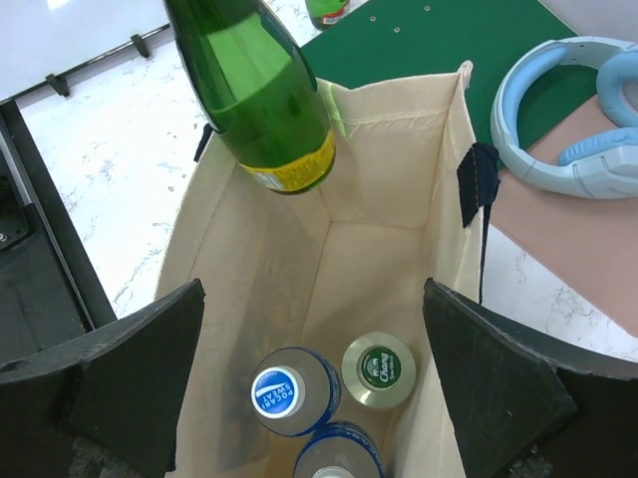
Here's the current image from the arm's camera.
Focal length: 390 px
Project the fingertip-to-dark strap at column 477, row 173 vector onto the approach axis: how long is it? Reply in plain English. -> The gripper's remaining advance to be level with the dark strap at column 477, row 173 is 83 mm.
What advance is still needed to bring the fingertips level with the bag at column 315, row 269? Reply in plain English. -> The forward distance from the fingertips along the tool axis to the bag at column 315, row 269 is 194 mm.
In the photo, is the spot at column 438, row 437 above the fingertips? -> No.
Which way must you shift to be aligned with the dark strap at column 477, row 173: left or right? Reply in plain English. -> Measured against the claw, the dark strap at column 477, row 173 lies right.
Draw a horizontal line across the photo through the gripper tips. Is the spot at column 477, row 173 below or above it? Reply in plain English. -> In the photo, the spot at column 477, row 173 is above the gripper tips.
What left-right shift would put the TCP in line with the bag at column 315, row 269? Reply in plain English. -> The horizontal offset in the image from the tool tip to the bag at column 315, row 269 is 1 mm to the right.
